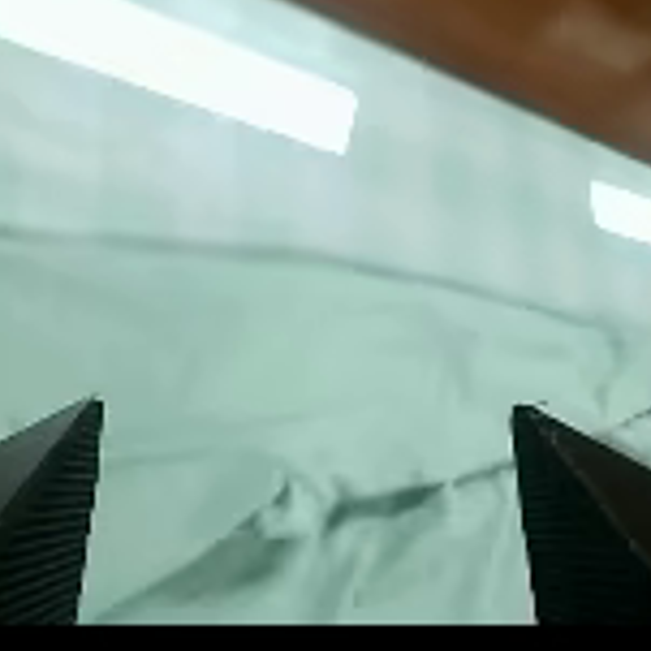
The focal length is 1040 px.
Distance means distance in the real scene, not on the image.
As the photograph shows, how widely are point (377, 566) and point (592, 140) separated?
39.3 centimetres

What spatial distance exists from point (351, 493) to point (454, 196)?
20.6 centimetres

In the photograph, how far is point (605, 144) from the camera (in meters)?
0.766

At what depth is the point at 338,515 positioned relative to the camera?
49.5 centimetres

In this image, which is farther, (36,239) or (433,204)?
(433,204)

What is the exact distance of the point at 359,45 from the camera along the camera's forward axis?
590 millimetres

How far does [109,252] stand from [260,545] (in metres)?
0.144

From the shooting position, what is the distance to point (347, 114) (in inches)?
22.34

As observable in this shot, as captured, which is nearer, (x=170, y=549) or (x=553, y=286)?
(x=170, y=549)

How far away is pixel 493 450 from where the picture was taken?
1.925 feet

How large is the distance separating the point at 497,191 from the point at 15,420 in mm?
367

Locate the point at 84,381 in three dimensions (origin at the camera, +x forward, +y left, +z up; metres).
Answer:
(0.413, 0.096, -0.022)

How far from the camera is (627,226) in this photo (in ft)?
2.498

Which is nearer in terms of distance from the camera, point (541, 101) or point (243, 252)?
point (243, 252)

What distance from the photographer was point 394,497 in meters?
0.523

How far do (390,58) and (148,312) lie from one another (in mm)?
251

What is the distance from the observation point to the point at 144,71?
0.473 m

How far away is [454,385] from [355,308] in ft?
0.269

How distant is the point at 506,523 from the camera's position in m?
0.581

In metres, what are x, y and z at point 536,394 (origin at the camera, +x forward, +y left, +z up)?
(0.627, -0.127, -0.042)

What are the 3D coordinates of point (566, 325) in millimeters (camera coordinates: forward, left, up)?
(672, -156, 0)
